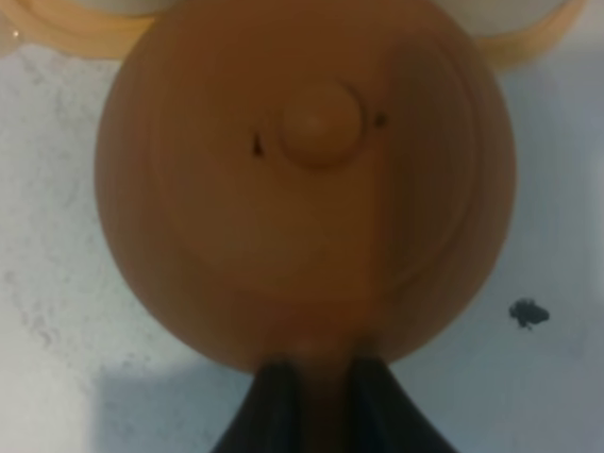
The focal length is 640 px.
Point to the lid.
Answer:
(319, 123)

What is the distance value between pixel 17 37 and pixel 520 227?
0.136 meters

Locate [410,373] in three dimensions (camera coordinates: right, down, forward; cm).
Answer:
(2.7, 3.6, 15.9)

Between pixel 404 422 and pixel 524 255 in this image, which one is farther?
pixel 524 255

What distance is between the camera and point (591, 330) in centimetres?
16.5

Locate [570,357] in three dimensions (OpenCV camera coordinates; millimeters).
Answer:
(67, 33, 163)

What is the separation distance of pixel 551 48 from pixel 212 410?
5.03 inches

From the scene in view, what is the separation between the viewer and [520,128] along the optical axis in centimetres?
16.8

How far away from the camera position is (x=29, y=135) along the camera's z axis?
0.527ft

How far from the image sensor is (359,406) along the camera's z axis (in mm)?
100

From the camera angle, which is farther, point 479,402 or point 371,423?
point 479,402

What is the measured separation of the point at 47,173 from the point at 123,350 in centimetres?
4.8

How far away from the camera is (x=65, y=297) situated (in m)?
0.158

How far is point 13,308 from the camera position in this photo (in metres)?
0.157

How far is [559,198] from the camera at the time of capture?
0.548 ft

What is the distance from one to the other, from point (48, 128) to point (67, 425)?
0.242ft

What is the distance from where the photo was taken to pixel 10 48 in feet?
0.532
